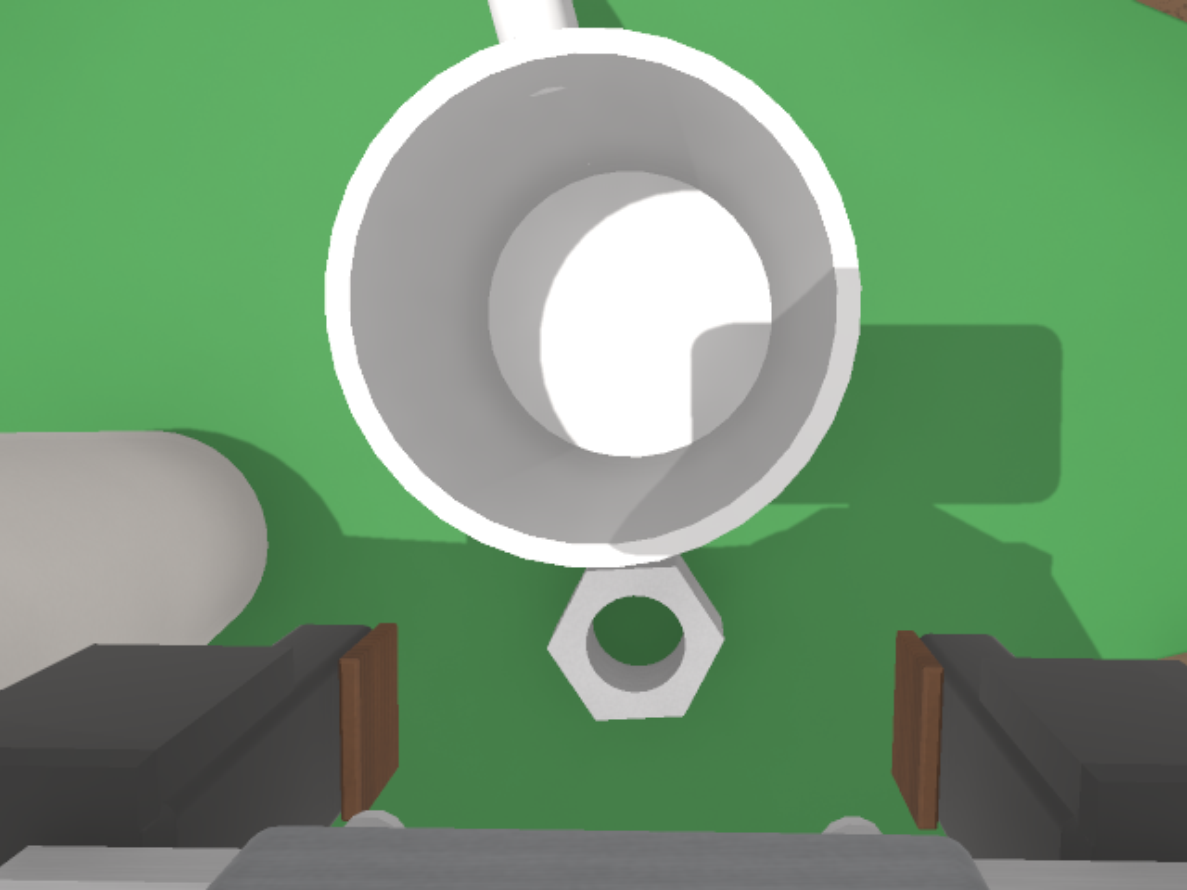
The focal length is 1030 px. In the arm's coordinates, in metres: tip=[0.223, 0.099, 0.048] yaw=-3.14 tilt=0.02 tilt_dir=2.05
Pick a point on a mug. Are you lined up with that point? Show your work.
Mug: pixel (592, 293)
Where the gripper would land: (660, 544)
Offset right in the image ≈ -0.015 m
Offset up in the image ≈ 0.055 m
Image right, in the arm's axes = (cos(yaw), sin(yaw)) = (cos(-3.14), sin(-3.14)) = (-1.000, -0.002)
Image up, in the arm's axes = (-sin(yaw), cos(yaw)) = (0.002, -1.000)
Move = offset right × image right + offset up × image up = -0.015 × (-1.000, -0.002) + 0.055 × (0.002, -1.000) = (0.015, -0.055) m
Target = tip + move = (0.223, 0.099) + (0.015, -0.055) = (0.238, 0.044) m
Distance to move = √(0.015² + (-0.055)²) = 0.057 m
Lined up (within 0.02 m)? 0.057 ≥ 0.02, so no
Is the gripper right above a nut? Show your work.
Nut: pixel (625, 681)
Where the gripper would land: (660, 544)
Offset right in the image ≈ -0.007 m
Offset up in the image ≈ -0.028 m
Image right, in the arm's axes = (cos(yaw), sin(yaw)) = (cos(-3.14), sin(-3.14)) = (-1.000, -0.002)
Image up, in the arm's axes = (-sin(yaw), cos(yaw)) = (0.002, -1.000)
Move = offset right × image right + offset up × image up = -0.007 × (-1.000, -0.002) + (-0.028) × (0.002, -1.000) = (0.007, 0.028) m
Target = tip + move = (0.223, 0.099) + (0.007, 0.028) = (0.230, 0.127) m
Distance to move = √(0.007² + 0.028²) = 0.029 m
Lined up (within 0.02 m)? 0.029 ≥ 0.02, so no
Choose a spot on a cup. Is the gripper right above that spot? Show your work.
Cup: pixel (63, 553)
Where the gripper would land: (660, 544)
Offset right in the image ≈ -0.084 m
Offset up in the image ≈ 0.014 m
Image right, in the arm's axes = (cos(yaw), sin(yaw)) = (cos(-3.14), sin(-3.14)) = (-1.000, -0.002)
Image up, in the arm's axes = (-sin(yaw), cos(yaw)) = (0.002, -1.000)
Move = offset right × image right + offset up × image up = -0.084 × (-1.000, -0.002) + 0.014 × (0.002, -1.000) = (0.084, -0.014) m
Target = tip + move = (0.223, 0.099) + (0.084, -0.014) = (0.307, 0.085) m
Distance to move = √(0.084² + (-0.014)²) = 0.085 m
Lined up (within 0.02 m)? 0.085 ≥ 0.02, so no
